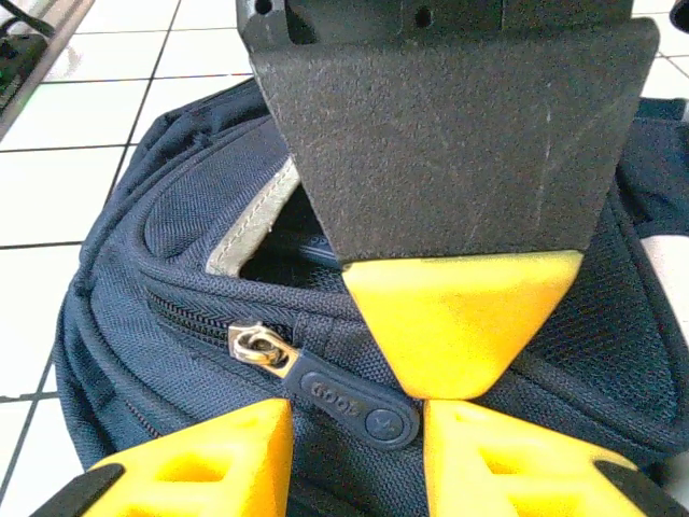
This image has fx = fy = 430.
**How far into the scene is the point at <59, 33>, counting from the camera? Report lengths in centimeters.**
That's 44.3 cm.

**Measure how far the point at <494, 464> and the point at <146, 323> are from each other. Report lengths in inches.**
They're about 3.9 in apart.

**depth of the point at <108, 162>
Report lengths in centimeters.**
Roughly 31.5 cm.

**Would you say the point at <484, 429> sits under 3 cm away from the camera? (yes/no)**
No

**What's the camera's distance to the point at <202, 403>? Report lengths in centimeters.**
Maybe 10.9 cm.

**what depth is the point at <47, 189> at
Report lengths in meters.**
Maybe 0.297 m.

